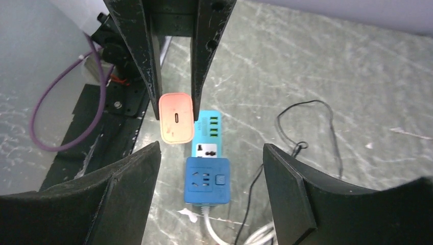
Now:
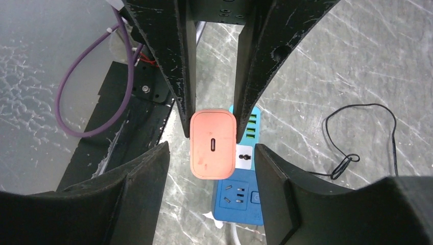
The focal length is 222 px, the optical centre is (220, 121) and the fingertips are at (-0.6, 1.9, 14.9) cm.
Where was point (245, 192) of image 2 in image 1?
[210, 176]
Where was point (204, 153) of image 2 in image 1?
[171, 125]
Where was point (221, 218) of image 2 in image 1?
[192, 201]
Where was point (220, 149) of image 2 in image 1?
[182, 121]
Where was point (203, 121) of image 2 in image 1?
[168, 101]
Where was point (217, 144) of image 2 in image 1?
[180, 117]
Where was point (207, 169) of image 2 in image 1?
[174, 136]
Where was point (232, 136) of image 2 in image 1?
[190, 110]
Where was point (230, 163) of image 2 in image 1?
[191, 129]
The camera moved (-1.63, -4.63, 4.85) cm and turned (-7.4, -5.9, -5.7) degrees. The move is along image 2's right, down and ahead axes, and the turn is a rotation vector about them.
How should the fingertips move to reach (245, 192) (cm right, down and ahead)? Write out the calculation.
Match in image 1: (210, 176)
Lens distortion: small
Without the rotation = (210, 176) rotated by (7.4, 5.9, 5.7) degrees = (229, 146)
Parallax in y = 146 - 192 = -46 px
Pixels from centre = 146 - 121 = 25 px
Depth = (focal length * move down - pixels from centre * move ahead) / parallax = (222 * (-4.63) - 25 * 4.85) / (-46) = (-1027.86 - 121.25) / (-46) = -1149.11 / (-46) = 25.0 cm
Right of the camera = (x - centre x) * depth / focal length = (245 - 220) * 25.0 / 222 = 2.8 cm
Down from the camera = (y - centre y) * depth / focal length = (192 - 121) * 25.0 / 222 = 8.0 cm
Offset = (right, down, depth) - fingertips = (2.8, 8.0, 25.0) - (-0.6, 1.9, 14.9) = (3.4, 6.1, 10.1) cm
Between the fingers? no
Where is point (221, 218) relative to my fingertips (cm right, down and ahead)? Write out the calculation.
Match in image 1: (192, 201)
Lens distortion: small
Without the rotation = (192, 201) rotated by (7.4, 5.9, 5.7) degrees = (210, 167)
Parallax in y = 167 - 218 = -51 px
Pixels from centre = 167 - 121 = 46 px
Depth = (focal length * move down - pixels from centre * move ahead) / parallax = (222 * (-4.63) - 46 * 4.85) / (-51) = (-1027.86 - 223.1) / (-51) = -1250.96 / (-51) = 24.5 cm
Right of the camera = (x - centre x) * depth / focal length = (221 - 220) * 24.5 / 222 = 0.1 cm
Down from the camera = (y - centre y) * depth / focal length = (218 - 121) * 24.5 / 222 = 10.7 cm
Offset = (right, down, depth) - fingertips = (0.1, 10.7, 24.5) - (-0.6, 1.9, 14.9) = (0.7, 8.8, 9.6) cm
Between the fingers? no
